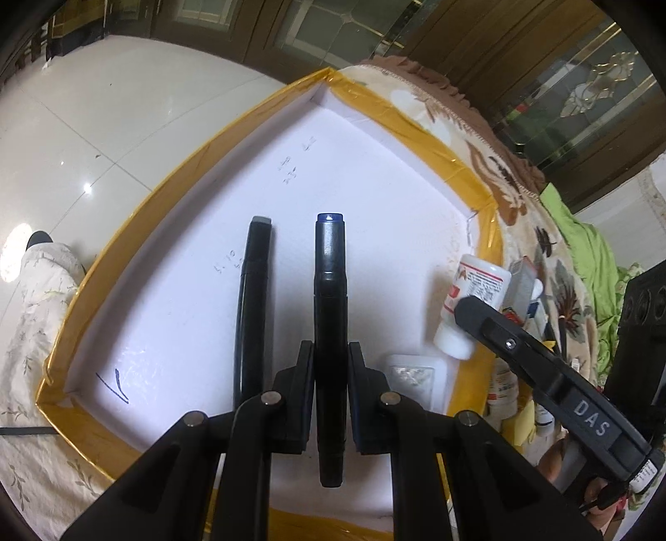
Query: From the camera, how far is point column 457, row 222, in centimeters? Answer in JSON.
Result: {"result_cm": 24.7}
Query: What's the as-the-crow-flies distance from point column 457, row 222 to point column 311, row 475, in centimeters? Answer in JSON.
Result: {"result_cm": 26.1}
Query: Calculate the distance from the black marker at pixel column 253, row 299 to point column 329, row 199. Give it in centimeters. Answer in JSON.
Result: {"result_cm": 9.6}
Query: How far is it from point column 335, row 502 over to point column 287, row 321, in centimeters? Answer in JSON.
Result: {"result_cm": 12.2}
